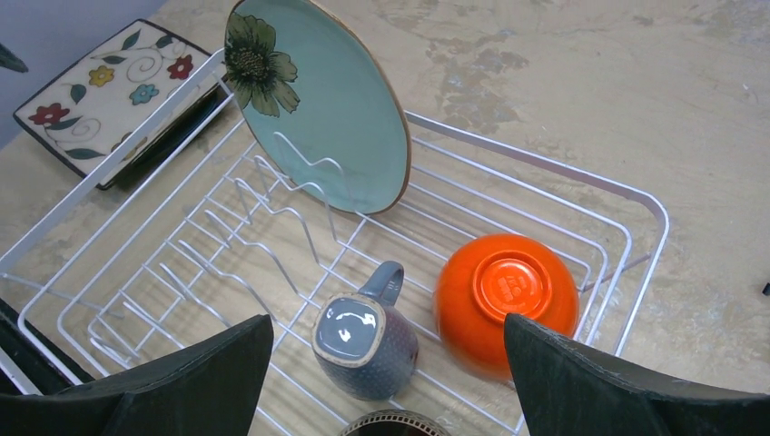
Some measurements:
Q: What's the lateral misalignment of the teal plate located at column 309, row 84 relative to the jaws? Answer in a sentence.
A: The horizontal offset in the image from the tool tip to the teal plate is 0.062m left.
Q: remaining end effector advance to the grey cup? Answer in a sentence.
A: The fingertips would draw even with the grey cup after a forward move of 0.040m.
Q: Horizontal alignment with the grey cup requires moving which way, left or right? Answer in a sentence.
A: To reach the grey cup, the hand has to go left.
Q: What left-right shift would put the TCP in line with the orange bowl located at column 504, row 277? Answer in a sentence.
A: The lateral offset of the orange bowl from the gripper fingertips is 0.079m right.
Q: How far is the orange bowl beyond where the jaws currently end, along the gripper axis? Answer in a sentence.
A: Looking down the gripper's axis, the fingertips are behind the orange bowl by 0.087m.
